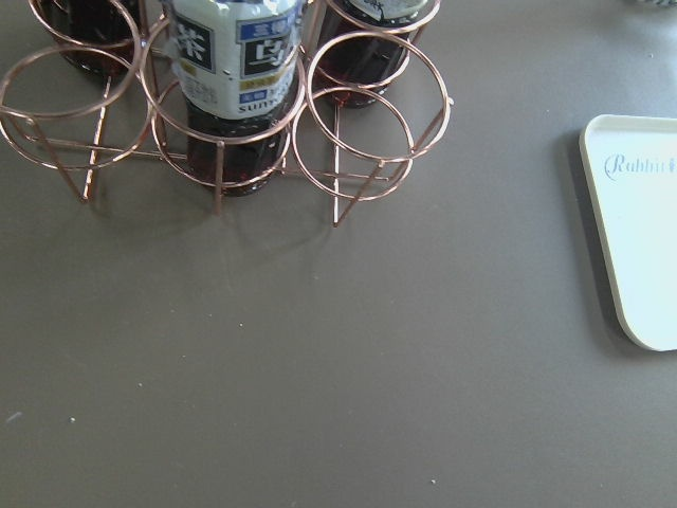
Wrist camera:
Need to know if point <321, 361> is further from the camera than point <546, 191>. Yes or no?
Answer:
no
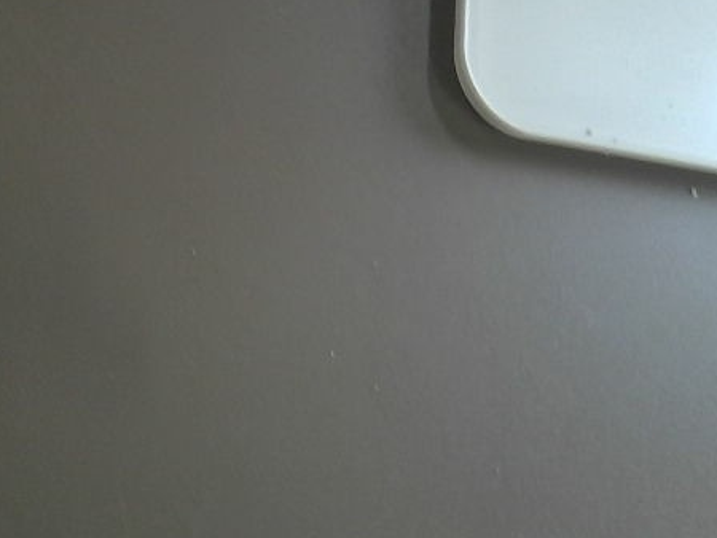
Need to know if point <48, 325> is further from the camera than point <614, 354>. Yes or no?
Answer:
no
